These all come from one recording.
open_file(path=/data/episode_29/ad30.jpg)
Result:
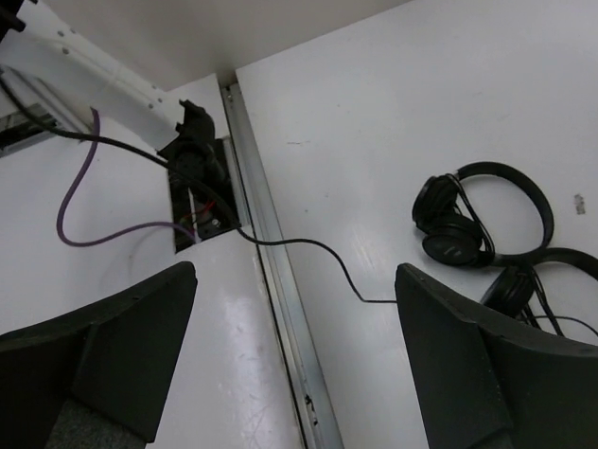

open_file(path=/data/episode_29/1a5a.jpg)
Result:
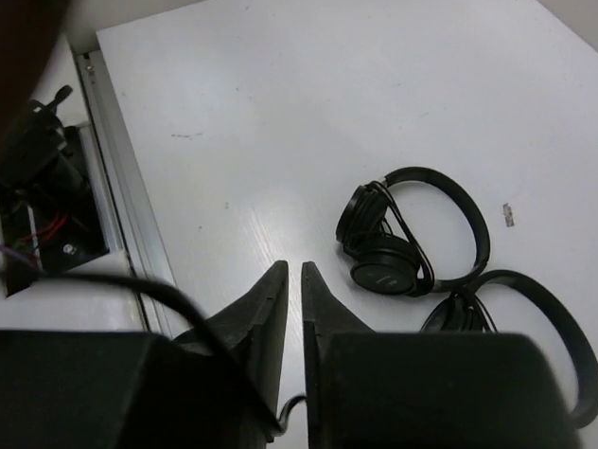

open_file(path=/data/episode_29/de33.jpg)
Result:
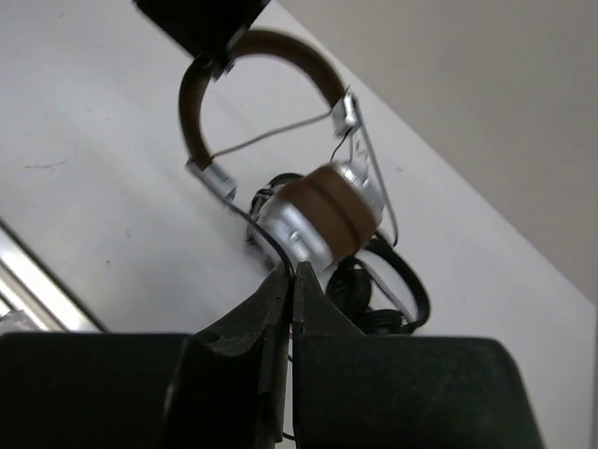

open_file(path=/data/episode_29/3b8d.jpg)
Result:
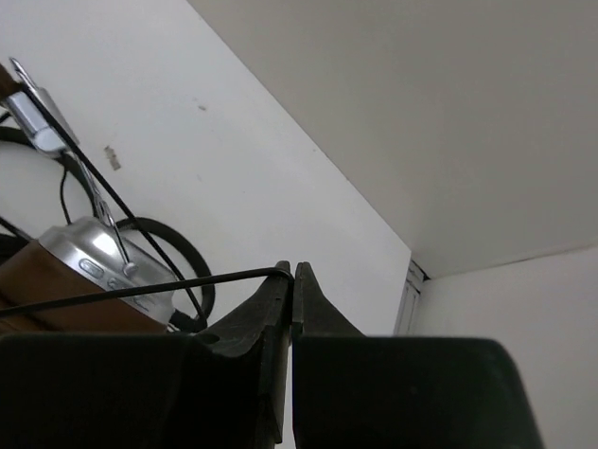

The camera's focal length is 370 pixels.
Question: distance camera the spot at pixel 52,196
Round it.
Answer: Around 0.40 meters.

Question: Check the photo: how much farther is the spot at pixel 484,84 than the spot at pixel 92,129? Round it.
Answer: Around 0.07 meters.

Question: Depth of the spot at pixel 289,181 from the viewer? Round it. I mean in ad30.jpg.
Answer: Around 0.60 meters.

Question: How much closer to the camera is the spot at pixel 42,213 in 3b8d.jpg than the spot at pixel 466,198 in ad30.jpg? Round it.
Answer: 0.07 meters.

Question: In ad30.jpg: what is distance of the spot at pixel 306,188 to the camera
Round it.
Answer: Around 0.59 meters.

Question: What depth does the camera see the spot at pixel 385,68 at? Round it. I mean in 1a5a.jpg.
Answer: Around 0.54 meters.

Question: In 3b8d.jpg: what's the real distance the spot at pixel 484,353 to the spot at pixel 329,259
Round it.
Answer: Around 0.63 meters.

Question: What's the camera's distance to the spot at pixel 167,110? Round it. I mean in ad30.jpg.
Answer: Around 0.48 meters.

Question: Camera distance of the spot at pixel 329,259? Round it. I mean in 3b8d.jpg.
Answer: Around 0.66 meters.

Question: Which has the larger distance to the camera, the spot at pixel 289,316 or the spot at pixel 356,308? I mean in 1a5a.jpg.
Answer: The spot at pixel 356,308.

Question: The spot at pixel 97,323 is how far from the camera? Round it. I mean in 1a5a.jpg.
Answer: Around 0.39 meters.

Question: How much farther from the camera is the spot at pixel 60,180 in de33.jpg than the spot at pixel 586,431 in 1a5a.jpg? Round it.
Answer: 0.10 meters.

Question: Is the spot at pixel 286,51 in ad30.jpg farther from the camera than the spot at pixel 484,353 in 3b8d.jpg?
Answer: Yes.

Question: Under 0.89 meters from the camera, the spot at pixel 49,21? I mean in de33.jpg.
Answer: Yes.

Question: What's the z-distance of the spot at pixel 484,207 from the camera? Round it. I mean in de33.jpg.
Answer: Around 0.79 meters.

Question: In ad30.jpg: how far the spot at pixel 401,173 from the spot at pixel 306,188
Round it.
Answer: Around 0.15 meters.

